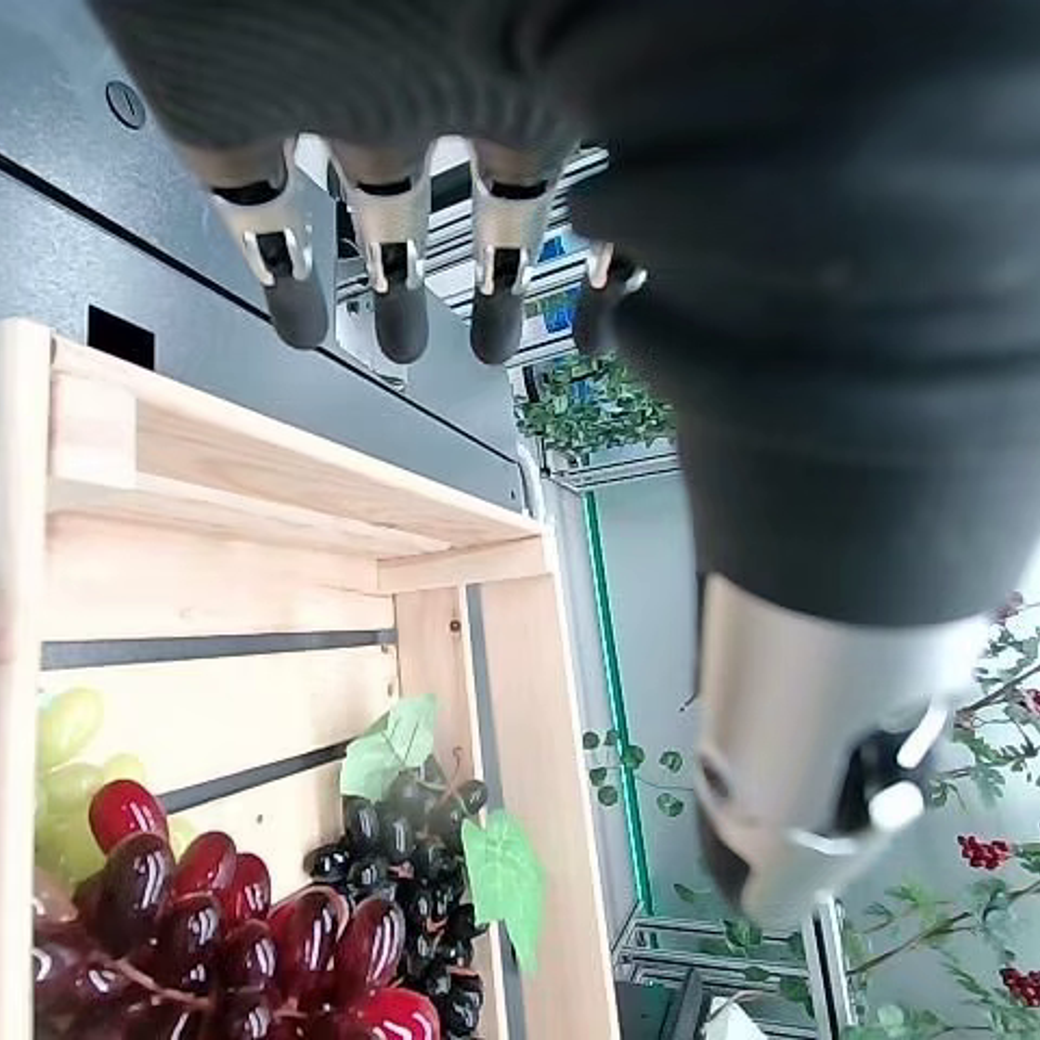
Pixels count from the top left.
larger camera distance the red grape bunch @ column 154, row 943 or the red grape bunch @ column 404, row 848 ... the red grape bunch @ column 404, row 848
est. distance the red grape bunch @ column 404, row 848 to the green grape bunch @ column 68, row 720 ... 7.4in
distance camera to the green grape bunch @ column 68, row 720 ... 9.9in
